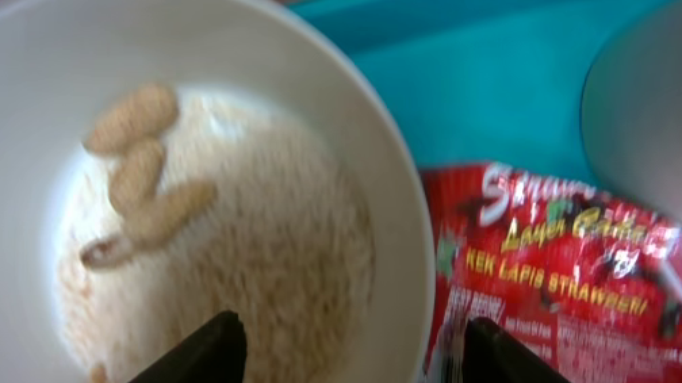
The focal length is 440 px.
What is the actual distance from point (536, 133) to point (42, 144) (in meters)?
0.14

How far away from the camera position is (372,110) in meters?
0.09

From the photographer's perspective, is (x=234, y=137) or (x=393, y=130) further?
(x=234, y=137)

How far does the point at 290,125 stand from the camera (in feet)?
0.41

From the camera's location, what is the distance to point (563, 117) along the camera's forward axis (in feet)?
0.42

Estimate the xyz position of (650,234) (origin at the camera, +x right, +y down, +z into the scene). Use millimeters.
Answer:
(79, 11, 110)

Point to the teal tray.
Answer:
[490,57]

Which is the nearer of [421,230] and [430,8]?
[421,230]

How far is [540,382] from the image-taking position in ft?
0.21

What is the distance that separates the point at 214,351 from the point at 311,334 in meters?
0.04

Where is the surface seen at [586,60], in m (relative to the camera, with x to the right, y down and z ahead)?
(0.074, -0.040, 0.129)

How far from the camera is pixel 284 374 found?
0.378ft

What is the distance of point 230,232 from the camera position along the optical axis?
0.403 feet

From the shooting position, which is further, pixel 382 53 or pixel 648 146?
pixel 382 53

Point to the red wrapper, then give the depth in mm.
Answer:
(558, 274), 112 mm

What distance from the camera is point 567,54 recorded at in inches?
5.10

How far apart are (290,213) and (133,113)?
51 millimetres

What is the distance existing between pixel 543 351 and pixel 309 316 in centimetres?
5.9

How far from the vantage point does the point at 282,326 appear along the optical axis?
0.12m
